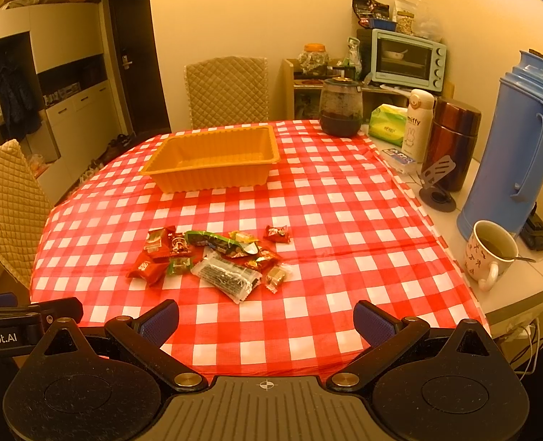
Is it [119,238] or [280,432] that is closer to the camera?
[280,432]

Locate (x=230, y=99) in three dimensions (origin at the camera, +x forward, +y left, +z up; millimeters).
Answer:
(1317, 215, 648)

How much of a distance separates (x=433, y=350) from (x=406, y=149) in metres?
0.66

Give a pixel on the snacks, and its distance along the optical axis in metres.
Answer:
(213, 257), 0.369 metres

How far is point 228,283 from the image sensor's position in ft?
1.09

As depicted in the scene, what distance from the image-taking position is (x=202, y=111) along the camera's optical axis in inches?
52.38

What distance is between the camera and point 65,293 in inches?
13.32

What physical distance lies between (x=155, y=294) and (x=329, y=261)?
9.94 inches

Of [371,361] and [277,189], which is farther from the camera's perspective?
[277,189]

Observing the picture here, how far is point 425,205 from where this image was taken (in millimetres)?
480

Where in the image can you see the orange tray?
[213,162]

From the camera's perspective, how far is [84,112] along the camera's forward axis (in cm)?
215.4

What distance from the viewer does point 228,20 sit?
122.5 cm

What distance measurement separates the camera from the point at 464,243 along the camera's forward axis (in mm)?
393

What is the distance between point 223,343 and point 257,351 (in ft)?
0.14

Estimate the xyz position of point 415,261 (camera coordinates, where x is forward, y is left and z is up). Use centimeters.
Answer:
(36.6, -22.0, -5.9)

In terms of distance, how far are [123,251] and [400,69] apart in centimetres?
148.6

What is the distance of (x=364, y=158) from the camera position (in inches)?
24.72

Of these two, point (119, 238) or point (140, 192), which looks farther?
point (140, 192)
